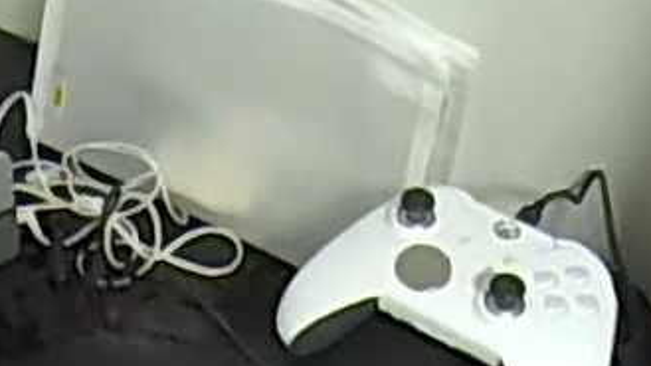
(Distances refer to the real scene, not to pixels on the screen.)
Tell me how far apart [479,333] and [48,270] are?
257mm

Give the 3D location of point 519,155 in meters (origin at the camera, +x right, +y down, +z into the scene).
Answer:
(0.110, -0.016, 0.791)

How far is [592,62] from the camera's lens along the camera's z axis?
2.448ft

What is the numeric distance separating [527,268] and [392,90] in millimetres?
128

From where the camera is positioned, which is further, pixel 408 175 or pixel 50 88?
pixel 50 88

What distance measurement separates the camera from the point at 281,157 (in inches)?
30.01

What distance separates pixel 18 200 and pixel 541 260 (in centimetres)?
28.6

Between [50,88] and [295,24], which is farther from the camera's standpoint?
[50,88]

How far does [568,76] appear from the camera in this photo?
2.492ft

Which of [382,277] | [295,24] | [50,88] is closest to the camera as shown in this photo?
[382,277]

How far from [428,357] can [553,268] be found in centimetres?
7.8

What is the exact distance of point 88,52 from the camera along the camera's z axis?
30.85 inches

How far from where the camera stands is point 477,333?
61.9cm

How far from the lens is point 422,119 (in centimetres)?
70.0

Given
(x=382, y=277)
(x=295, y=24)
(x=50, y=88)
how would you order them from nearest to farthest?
(x=382, y=277), (x=295, y=24), (x=50, y=88)

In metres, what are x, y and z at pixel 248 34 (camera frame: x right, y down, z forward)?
(-0.042, -0.080, 0.737)

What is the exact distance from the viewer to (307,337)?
64.8 centimetres

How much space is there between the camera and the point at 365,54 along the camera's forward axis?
2.313ft

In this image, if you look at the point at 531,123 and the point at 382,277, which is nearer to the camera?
the point at 382,277

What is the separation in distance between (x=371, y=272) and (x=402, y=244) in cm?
2.0

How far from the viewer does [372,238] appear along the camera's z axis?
0.657 meters

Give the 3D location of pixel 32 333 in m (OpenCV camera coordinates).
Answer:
(-0.156, 0.080, 0.716)

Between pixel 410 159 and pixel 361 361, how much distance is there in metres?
0.110
